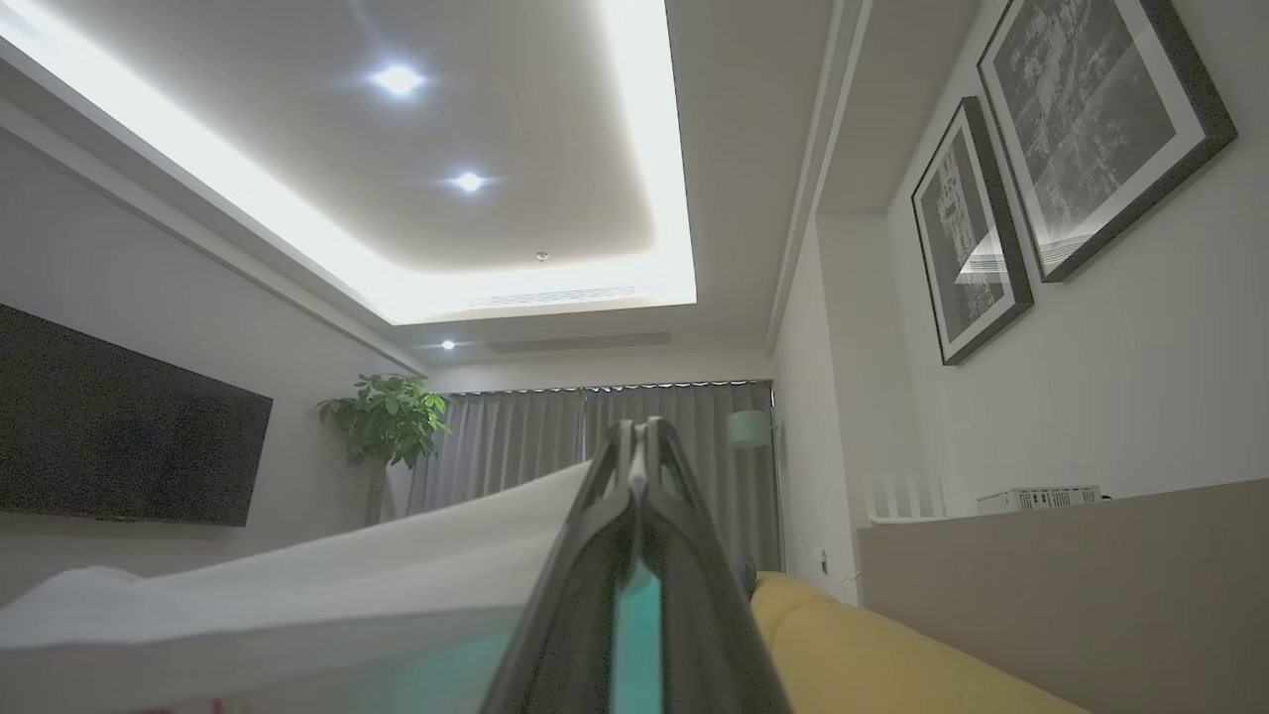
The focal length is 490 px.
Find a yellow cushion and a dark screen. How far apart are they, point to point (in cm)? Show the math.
Yellow cushion: pixel (892, 644), depth ~ 79.2 cm
Dark screen: pixel (120, 437), depth ~ 200.2 cm
Difference across the image ~ 263.9 cm
Depth difference = 200.2 - 79.2 = 121.0 cm
Straight-line distance = sqrt(difference across the image**2 + depth difference**2) = sqrt(263.9**2 + 121.0**2) = 290.3 cm
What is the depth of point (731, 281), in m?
2.983
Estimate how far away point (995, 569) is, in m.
0.758
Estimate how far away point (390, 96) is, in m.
1.949
